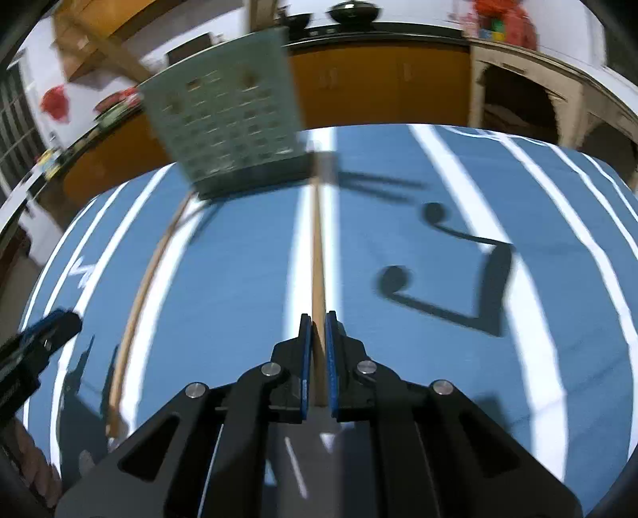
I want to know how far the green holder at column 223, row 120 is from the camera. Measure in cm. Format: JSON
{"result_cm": 17.2}
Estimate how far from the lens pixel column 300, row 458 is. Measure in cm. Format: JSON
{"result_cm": 8.7}
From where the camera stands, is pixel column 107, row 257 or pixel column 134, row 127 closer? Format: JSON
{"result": "pixel column 107, row 257"}
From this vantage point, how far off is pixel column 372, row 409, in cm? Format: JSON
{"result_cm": 6.1}
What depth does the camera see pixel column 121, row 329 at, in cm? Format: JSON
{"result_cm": 14.8}
